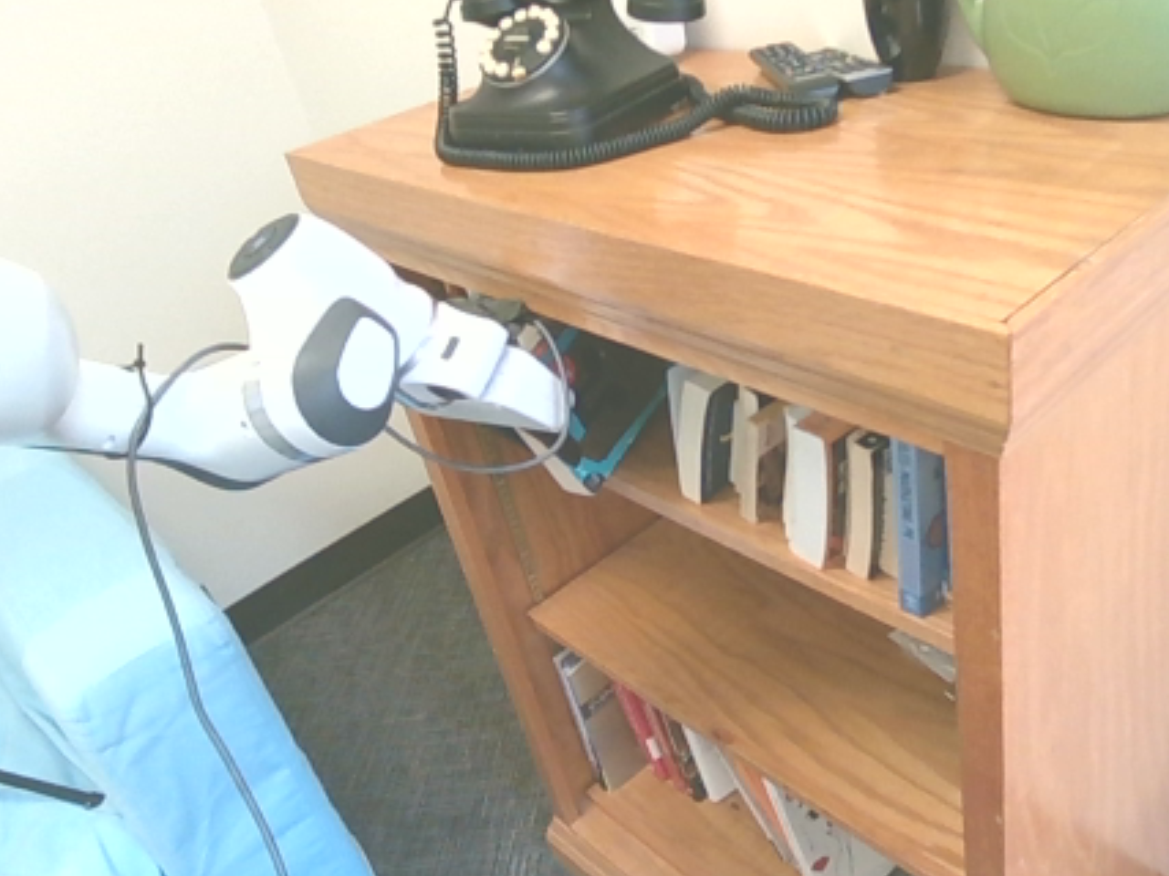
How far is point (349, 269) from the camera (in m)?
0.782
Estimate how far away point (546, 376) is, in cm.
86.4
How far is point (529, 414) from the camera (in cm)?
85.5
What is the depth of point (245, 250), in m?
0.772
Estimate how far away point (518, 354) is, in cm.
85.2
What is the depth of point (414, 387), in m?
0.843
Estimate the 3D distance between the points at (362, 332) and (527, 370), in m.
0.136
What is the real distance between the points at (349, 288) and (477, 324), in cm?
10.3
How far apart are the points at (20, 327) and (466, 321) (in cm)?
33.1
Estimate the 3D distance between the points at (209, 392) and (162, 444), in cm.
4.7
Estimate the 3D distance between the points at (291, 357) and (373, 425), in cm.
7.2
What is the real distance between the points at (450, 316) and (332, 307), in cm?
11.3
